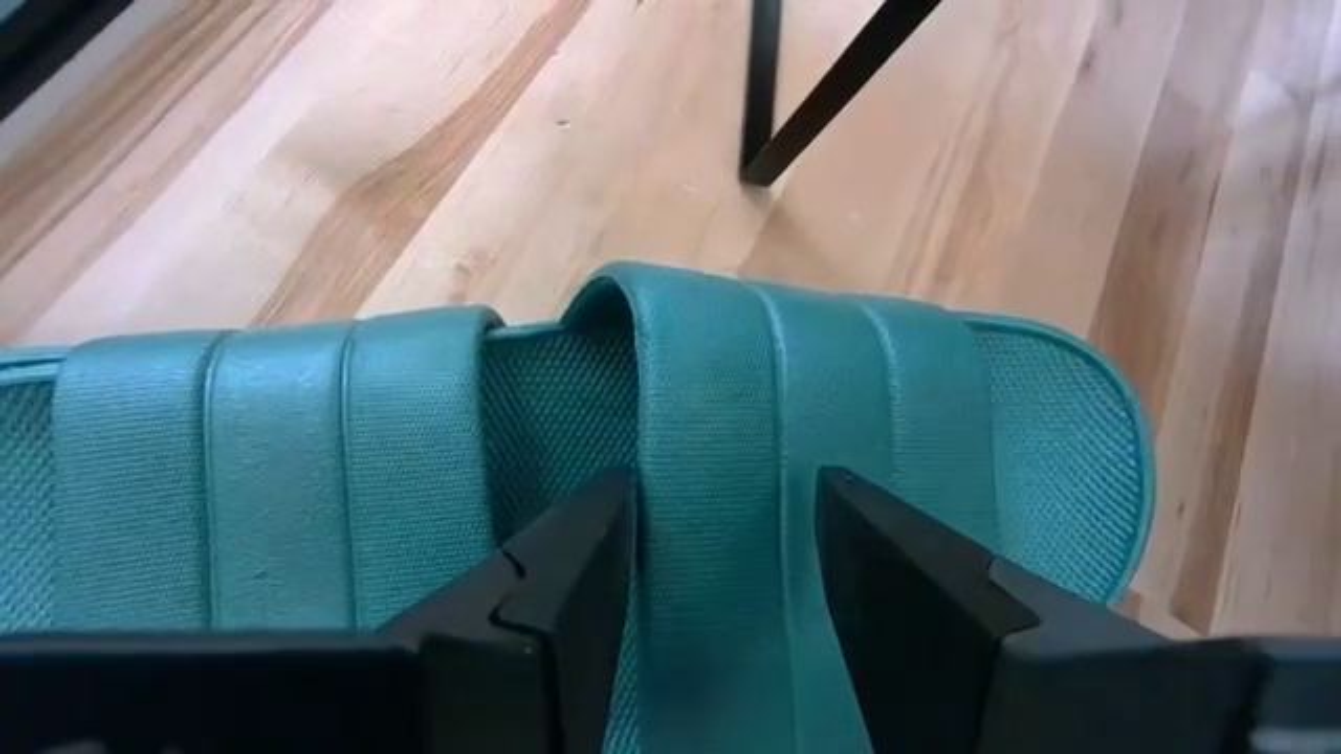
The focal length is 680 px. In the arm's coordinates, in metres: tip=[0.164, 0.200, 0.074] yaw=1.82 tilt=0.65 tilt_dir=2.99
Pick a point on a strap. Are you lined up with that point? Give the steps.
Strap: at (721, 597)
Where the gripper would land, going straight down: (736, 501)
Gap right in the picture: about -0.002 m
Gap up in the picture: about -0.015 m
Picture right, in the arm's axes = (cos(yaw), sin(yaw)) = (cos(1.82), sin(1.82)) = (-0.247, 0.969)
Picture up, in the arm's axes = (-sin(yaw), cos(yaw)) = (-0.969, -0.247)
Move = gap right * picture right + gap up * picture up = -0.002 * (-0.247, 0.969) + (-0.015) * (-0.969, -0.247) = (0.015, 0.002) m
Goal = tip + move = (0.164, 0.200) + (0.015, 0.002) = (0.179, 0.202) m
Distance to move = sqrt(0.015^2 + 0.002^2) = 0.015 m
Lined up (within 0.02 m)? 0.015 < 0.02, so yes
